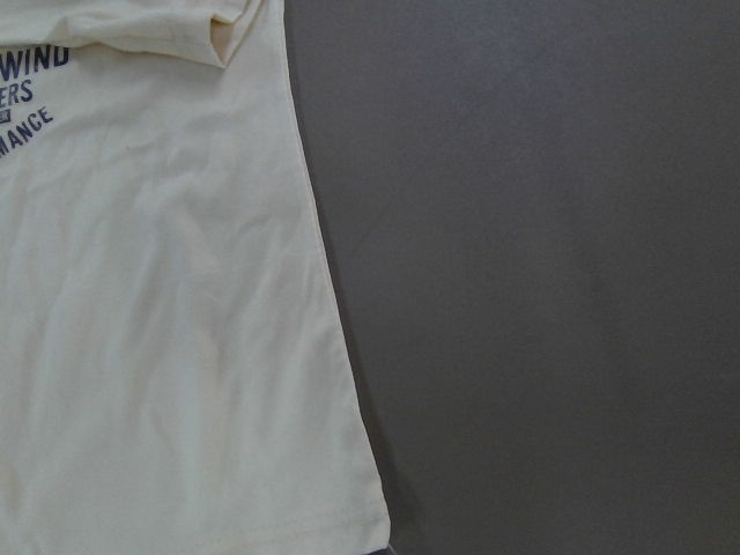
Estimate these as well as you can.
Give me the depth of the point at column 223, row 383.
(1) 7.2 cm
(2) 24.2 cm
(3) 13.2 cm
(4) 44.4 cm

2

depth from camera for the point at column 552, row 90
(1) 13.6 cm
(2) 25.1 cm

2

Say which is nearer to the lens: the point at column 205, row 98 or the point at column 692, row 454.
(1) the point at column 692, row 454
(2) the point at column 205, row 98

1

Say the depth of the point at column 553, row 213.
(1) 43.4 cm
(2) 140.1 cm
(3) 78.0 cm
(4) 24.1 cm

4

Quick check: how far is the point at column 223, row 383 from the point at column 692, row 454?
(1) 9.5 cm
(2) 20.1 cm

2

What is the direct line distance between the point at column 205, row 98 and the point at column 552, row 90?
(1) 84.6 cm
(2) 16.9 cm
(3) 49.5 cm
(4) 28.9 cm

2

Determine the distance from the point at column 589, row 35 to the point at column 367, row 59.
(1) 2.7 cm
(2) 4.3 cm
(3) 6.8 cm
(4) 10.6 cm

4

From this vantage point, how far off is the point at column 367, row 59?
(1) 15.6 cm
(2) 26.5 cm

2

